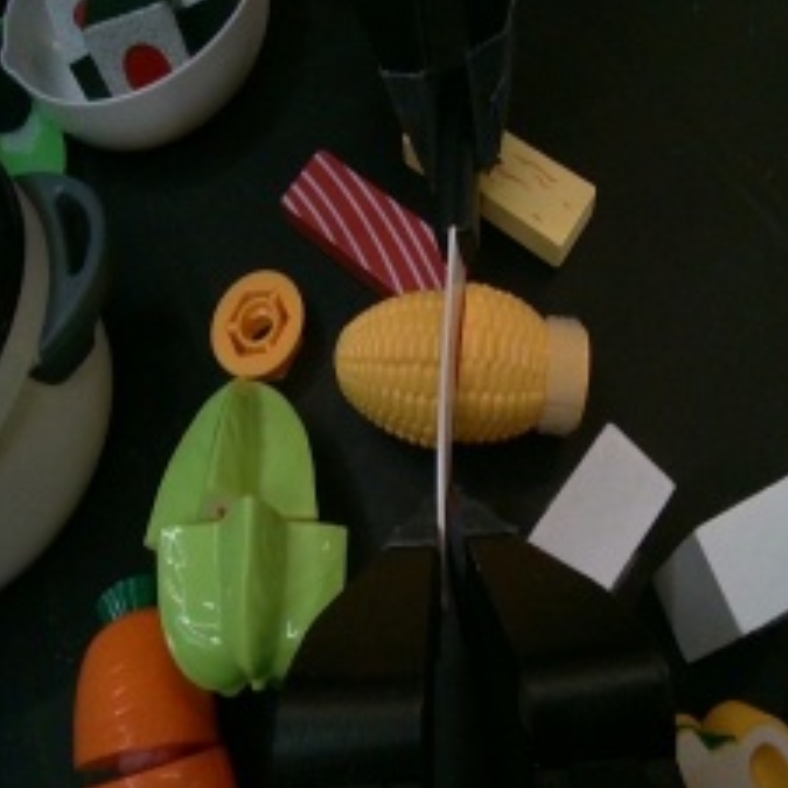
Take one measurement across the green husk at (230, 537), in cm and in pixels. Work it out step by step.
Real size ~ 4.0 cm
Edges: (154, 553), (315, 521)
Size in the image = sqrt((315 - 154)**2 + (553 - 521)**2) = 164 px
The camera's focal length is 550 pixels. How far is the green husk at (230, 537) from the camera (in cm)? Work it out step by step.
Depth = focal length * real size / size in the image = 550 * 4.0 / 164 = 13.4 cm
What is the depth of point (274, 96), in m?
0.247
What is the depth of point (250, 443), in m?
0.156
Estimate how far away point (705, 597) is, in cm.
13.9
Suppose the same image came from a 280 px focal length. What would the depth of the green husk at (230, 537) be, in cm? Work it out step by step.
Depth = focal length * real size / size in the image = 280 * 4.0 / 164 = 6.8 cm
